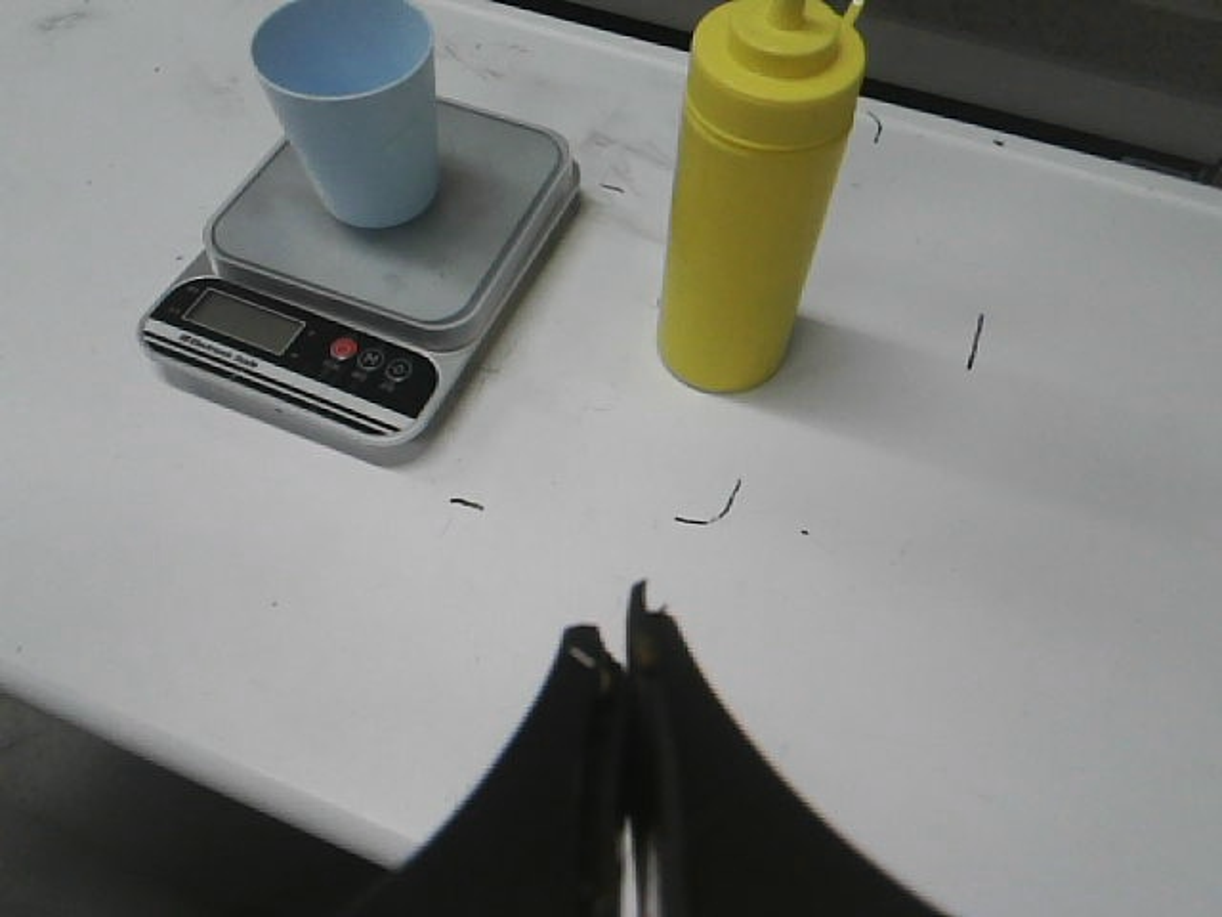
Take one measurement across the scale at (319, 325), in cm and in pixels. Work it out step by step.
True size ≈ 14.8 cm
Edge pixels: (243, 182), (488, 337)
Size in pixels = √((488 - 243)² + (337 - 182)²) = 290 px
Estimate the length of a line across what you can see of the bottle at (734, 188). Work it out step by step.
True size ≈ 5.8 cm
Edge pixels: (674, 181), (827, 201)
Size in pixels = √((827 - 674)² + (201 - 181)²) = 154 px
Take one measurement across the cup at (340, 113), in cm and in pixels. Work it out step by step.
True size ≈ 6.4 cm
Edge pixels: (277, 116), (434, 110)
Size in pixels = √((434 - 277)² + (116 - 110)²) = 157 px
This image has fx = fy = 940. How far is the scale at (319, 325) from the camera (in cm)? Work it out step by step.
Depth = focal length · true size / size in pixels = 940 · 14.8 / 290 = 48.0 cm
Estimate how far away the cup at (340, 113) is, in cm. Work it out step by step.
Depth = focal length · true size / size in pixels = 940 · 6.4 / 157 = 38.3 cm
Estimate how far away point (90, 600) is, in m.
0.382
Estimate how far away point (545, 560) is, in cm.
39.6
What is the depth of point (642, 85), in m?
0.574
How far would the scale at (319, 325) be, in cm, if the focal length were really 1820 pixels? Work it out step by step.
Depth = focal length · true size / size in pixels = 1820 · 14.8 / 290 = 92.9 cm
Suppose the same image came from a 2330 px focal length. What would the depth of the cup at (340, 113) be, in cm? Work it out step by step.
Depth = focal length · true size / size in pixels = 2330 · 6.4 / 157 = 95.0 cm
